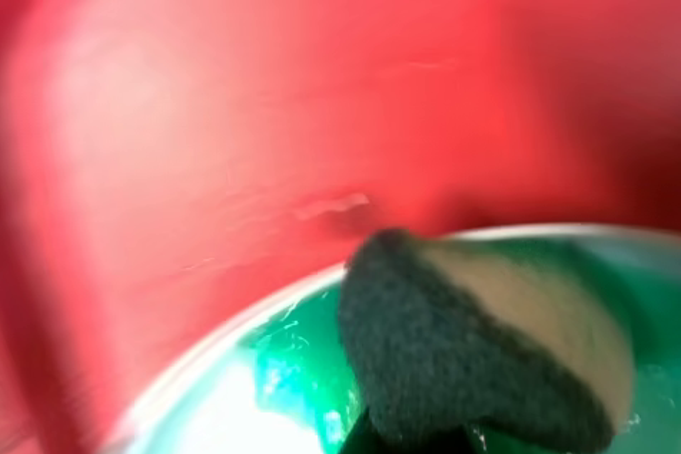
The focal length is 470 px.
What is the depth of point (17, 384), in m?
0.108
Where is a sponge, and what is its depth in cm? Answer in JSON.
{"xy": [484, 334], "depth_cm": 9.0}
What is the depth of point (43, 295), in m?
0.101
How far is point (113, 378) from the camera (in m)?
0.107
